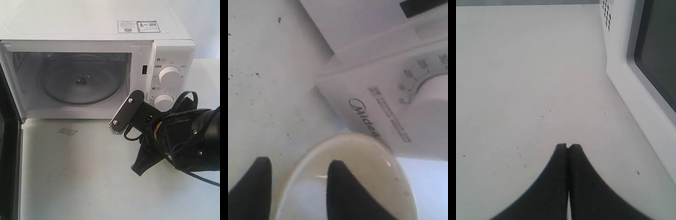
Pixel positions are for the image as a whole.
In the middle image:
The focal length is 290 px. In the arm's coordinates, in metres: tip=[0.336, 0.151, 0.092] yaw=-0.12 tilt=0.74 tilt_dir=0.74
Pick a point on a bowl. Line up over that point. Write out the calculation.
Bowl: at (299, 216)
Going straight down, the gripper lands at: (237, 182)
Error right in the image ≈ 0.044 m
Error up in the image ≈ -0.024 m
Image right, in the arm's axes = (cos(yaw), sin(yaw)) = (cos(-0.12), sin(-0.12)) = (0.993, -0.120)
Image up, in the arm's axes = (-sin(yaw), cos(yaw)) = (0.120, 0.993)
Move = error right × image right + error up × image up = 0.044 × (0.993, -0.120) + (-0.024) × (0.120, 0.993) = (0.041, -0.029) m
Target = tip + move = (0.336, 0.151) + (0.041, -0.029) = (0.377, 0.122) m
Distance to move = √(0.041² + (-0.029)²) = 0.050 m
Lined up already (within 0.02 m)? 0.050 ≥ 0.02, so no
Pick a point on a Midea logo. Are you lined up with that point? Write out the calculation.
Midea logo: at (365, 120)
Going straight down, the gripper lands at: (237, 182)
Error right in the image ≈ 0.069 m
Error up in the image ≈ 0.041 m
Image right, in the arm's axes = (cos(yaw), sin(yaw)) = (cos(-0.12), sin(-0.12)) = (0.993, -0.120)
Image up, in the arm's axes = (-sin(yaw), cos(yaw)) = (0.120, 0.993)
Move = error right × image right + error up × image up = 0.069 × (0.993, -0.120) + 0.041 × (0.120, 0.993) = (0.073, 0.032) m
Target = tip + move = (0.336, 0.151) + (0.073, 0.032) = (0.409, 0.183) m
Distance to move = √(0.073² + 0.032²) = 0.080 m
Lined up (within 0.02 m)? 0.080 ≥ 0.02, so no
